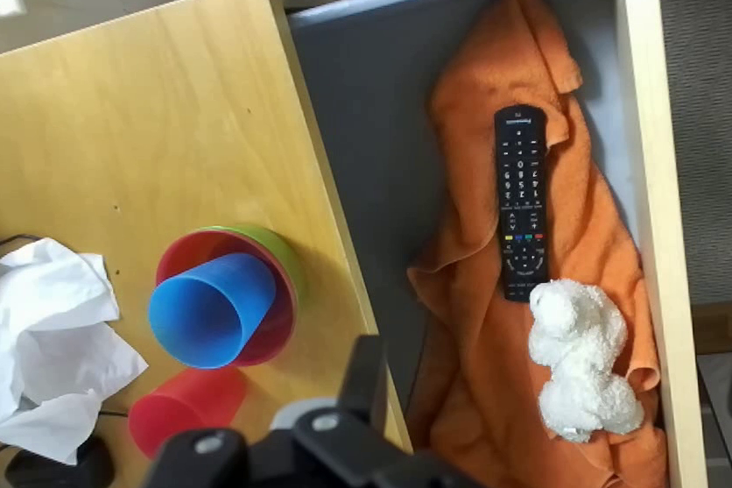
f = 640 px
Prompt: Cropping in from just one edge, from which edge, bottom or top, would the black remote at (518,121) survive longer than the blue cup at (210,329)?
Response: Bottom.

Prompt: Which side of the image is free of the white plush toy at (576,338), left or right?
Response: Left.

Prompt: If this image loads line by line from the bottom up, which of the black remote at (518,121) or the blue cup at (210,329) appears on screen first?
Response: The blue cup.

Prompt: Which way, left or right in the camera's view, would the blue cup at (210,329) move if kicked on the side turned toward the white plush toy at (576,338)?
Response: Left.

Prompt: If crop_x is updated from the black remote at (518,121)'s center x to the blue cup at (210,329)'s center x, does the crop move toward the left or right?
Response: Left.

